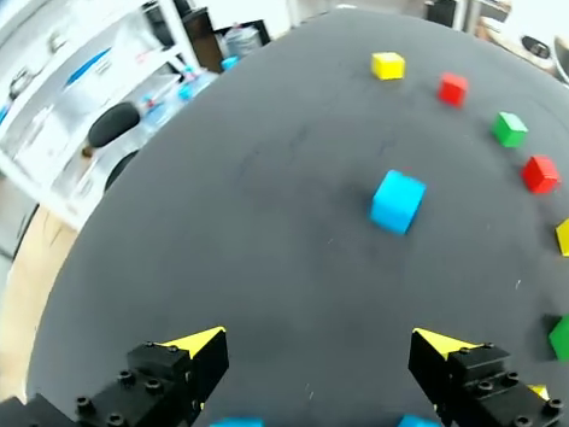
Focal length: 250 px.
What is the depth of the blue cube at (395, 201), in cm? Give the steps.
Actual span ≈ 3.1 cm
Edge pixels: (376, 193), (416, 210)
Span in the image = sqrt((416 - 376)^2 + (210 - 193)^2) = 43 px
Distance = focal length * actual span / span in the image = 250 * 3.1 / 43 = 18.0 cm
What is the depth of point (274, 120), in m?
0.263
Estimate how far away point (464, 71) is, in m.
0.302
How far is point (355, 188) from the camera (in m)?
0.213
